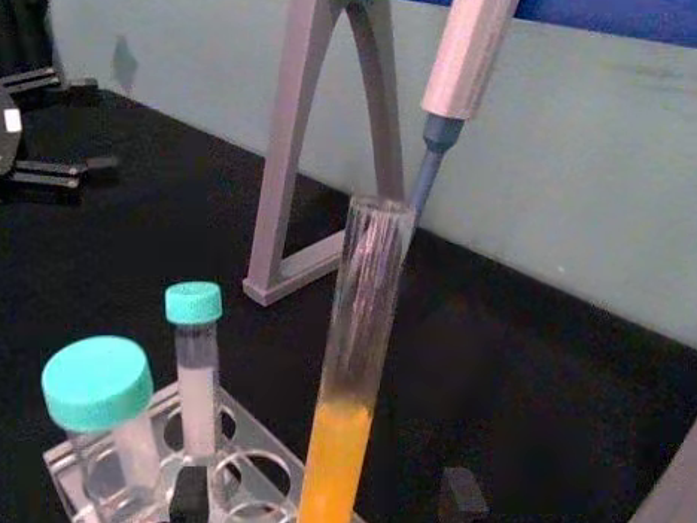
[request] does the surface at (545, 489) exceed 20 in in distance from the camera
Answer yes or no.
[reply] No
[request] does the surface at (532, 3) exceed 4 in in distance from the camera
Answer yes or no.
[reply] Yes
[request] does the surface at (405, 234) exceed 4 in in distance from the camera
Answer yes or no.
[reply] Yes
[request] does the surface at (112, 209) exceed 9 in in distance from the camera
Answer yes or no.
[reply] Yes
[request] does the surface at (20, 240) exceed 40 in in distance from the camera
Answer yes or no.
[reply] No
